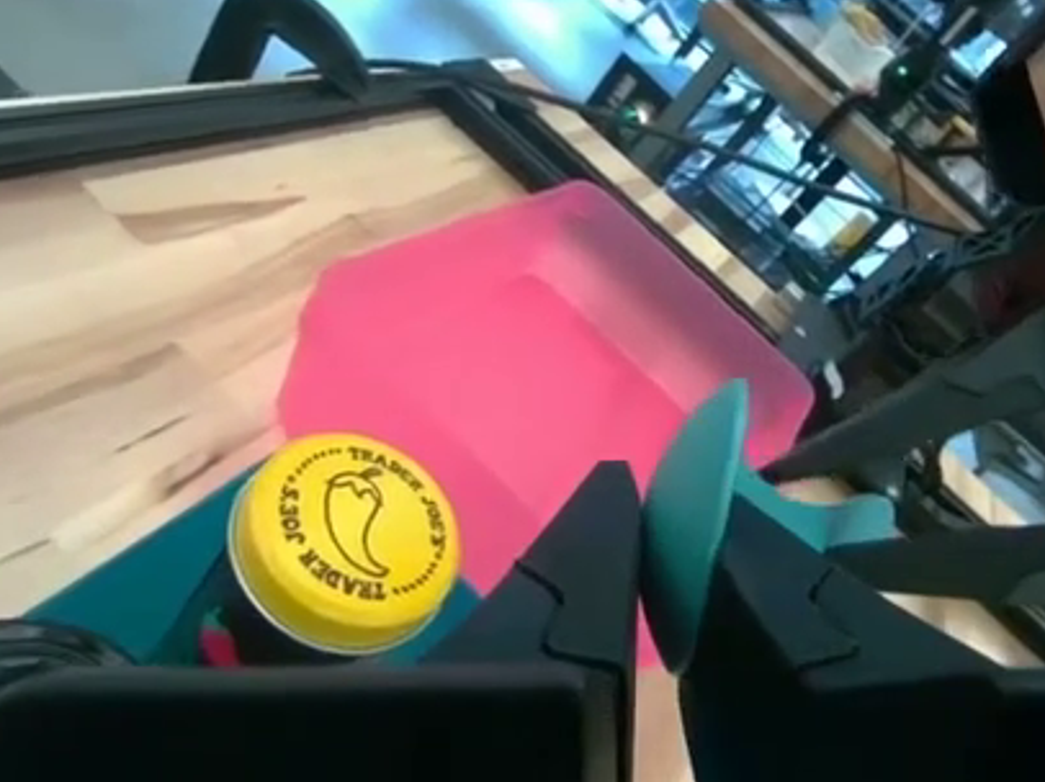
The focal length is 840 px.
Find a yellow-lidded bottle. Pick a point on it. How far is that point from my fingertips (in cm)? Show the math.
Where the fingertips would meet: at (656, 501), depth ≈ 11.0 cm
Yellow-lidded bottle: at (348, 528), depth ≈ 17.6 cm
Forward = object depth - fingertip depth = 17.6 - 11.0 = 6.6 cm
Right of the fingertips ≈ -5.9 cm
Down from the fingertips ≈ 1.7 cm
Total distance = √(forward² + right² + down²) = √(6.6² + (-5.9)² + 1.7²) = 9.0 cm
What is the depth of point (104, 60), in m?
1.781
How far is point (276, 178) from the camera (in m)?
0.437
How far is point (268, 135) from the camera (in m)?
0.457
